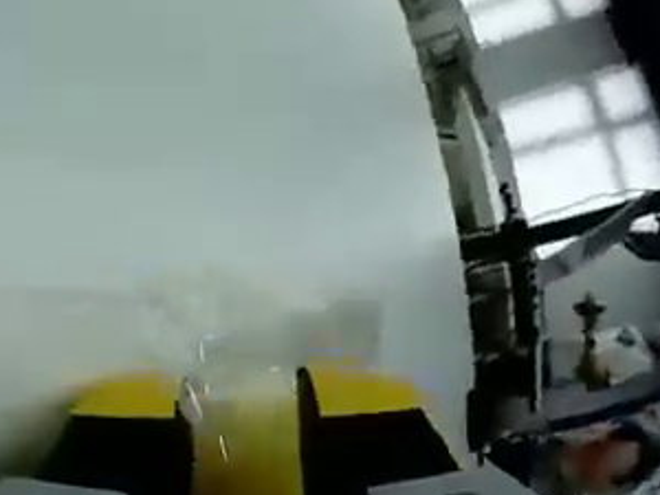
**Question:** Please tell me the depth of point (443,117) as seen from the camera. Give it in meters.
**Answer:** It's 4.522 metres away.

**Question:** Could you estimate how far point (445,412) is from the camera? Give it in meters.
**Answer:** Maybe 0.464 metres.

**Question:** Give the depth of point (562,287) relative to the camera. Give it in meters.
**Answer:** Depth: 4.078 metres.

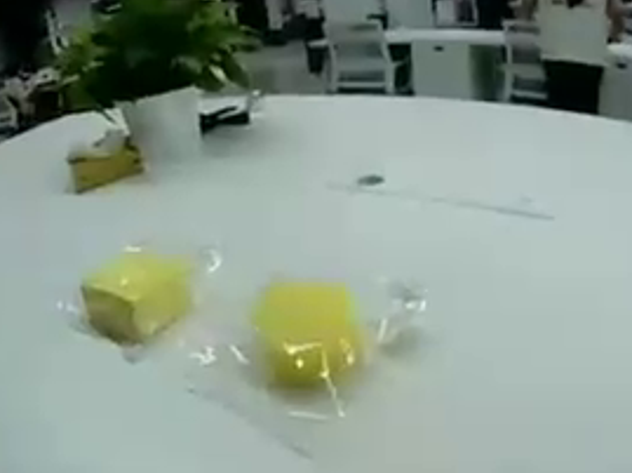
**Question:** Please tell me the depth of point (449,391) as seen from the camera. Give it in meters.
**Answer:** It's 0.303 metres away.

**Question:** Could you estimate how far point (454,43) is from the camera? Give it in meters.
**Answer:** Maybe 2.892 metres.

**Question:** Give the depth of point (250,285) relative to the camera. Give it in meters.
**Answer:** Depth: 0.451 metres.

